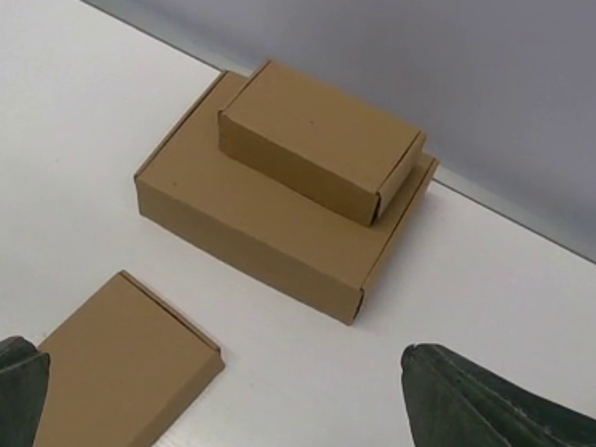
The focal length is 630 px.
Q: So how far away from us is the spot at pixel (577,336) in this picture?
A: I'd estimate 64.7 centimetres.
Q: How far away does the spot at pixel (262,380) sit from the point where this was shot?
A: Approximately 58.9 centimetres.
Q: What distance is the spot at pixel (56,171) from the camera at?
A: Roughly 70.7 centimetres from the viewpoint.
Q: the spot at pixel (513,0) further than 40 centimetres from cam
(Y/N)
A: Y.
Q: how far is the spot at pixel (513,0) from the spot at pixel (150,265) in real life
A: Approximately 42.6 centimetres.
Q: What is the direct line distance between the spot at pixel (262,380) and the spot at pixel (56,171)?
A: Estimated: 34.4 centimetres.
